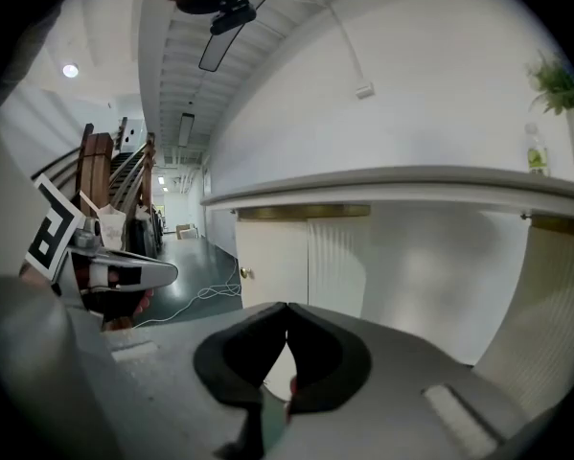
### what depth is the knob located at column 245, row 273 at
Tell me briefly.
It's about 31 cm away.

### i need the depth for the surface at column 265, row 197
Tell me briefly.
It's roughly 19 cm from the lens.

### What's the camera depth reading for the surface at column 206, row 300? Tell me briefly.
111 cm, roughly.

